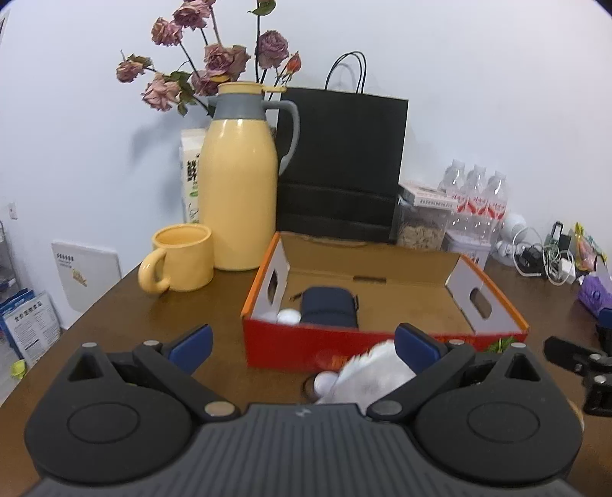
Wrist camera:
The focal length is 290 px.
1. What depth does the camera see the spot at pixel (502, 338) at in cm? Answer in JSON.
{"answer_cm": 25.2}
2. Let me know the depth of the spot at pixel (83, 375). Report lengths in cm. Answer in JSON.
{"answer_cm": 6.8}
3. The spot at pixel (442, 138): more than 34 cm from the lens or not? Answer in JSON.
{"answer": true}
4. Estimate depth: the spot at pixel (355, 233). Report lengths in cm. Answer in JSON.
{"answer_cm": 58.6}
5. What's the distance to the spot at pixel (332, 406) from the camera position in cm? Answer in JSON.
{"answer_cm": 6.1}
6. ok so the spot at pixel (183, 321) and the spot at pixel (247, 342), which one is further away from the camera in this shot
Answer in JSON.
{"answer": "spot at pixel (183, 321)"}
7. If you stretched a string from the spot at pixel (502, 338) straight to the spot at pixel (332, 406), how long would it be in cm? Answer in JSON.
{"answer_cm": 29.3}
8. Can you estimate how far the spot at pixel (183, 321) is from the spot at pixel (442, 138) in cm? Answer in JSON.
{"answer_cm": 65.8}
